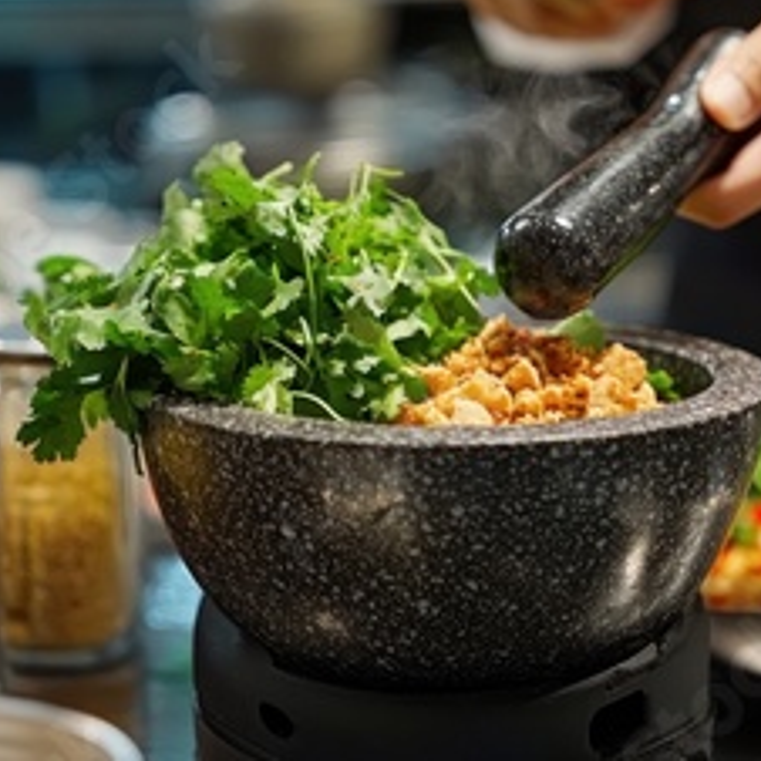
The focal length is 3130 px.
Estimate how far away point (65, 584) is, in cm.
110.5
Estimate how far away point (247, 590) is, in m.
0.939
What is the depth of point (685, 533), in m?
0.932
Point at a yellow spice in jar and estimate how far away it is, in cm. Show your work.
Position in the image: (65, 550)
Edges: (65, 648), (95, 432)
Apparent size = √((95 - 65)² + (648 - 432)²) = 218 px
Real size ≈ 7.7 cm
Distance = focal length × real size / apparent size = 3130 × 7.7 / 218 = 110.6 cm
